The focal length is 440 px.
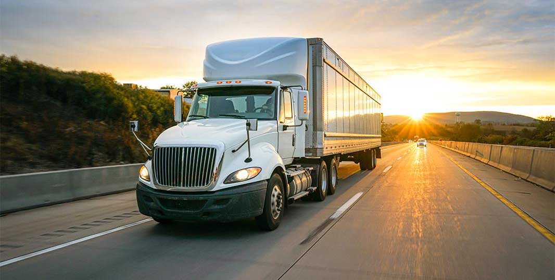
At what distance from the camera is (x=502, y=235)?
6973 mm

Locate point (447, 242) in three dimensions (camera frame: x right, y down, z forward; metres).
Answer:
(2.51, 1.51, 6.53)

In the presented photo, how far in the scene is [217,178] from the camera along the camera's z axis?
6.62 meters

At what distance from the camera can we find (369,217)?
8477 mm

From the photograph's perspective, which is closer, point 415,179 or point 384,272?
point 384,272

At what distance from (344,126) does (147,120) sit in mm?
10470

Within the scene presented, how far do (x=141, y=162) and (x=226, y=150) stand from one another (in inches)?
433

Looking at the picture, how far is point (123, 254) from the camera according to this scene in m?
5.86

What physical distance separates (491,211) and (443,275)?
16.1ft

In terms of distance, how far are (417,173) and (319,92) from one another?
388 inches

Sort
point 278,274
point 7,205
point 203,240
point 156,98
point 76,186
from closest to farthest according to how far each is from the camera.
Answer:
point 278,274
point 203,240
point 7,205
point 76,186
point 156,98

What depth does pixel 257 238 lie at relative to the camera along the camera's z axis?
6.82m

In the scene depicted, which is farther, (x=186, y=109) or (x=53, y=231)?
(x=186, y=109)

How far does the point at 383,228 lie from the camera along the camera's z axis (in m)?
7.50

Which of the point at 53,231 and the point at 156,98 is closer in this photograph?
the point at 53,231

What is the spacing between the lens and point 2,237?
6.86m

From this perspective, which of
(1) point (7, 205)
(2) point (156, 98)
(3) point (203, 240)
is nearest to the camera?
(3) point (203, 240)

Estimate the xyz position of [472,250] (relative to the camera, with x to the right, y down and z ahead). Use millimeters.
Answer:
(2700, 1521, 6125)

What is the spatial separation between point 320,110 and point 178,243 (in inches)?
206

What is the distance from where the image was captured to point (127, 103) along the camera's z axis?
1866cm

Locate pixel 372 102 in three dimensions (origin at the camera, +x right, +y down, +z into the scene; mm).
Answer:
(4539, -1766, 21125)

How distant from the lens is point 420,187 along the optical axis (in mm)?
13602

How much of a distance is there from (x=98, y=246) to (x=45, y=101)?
11057 millimetres
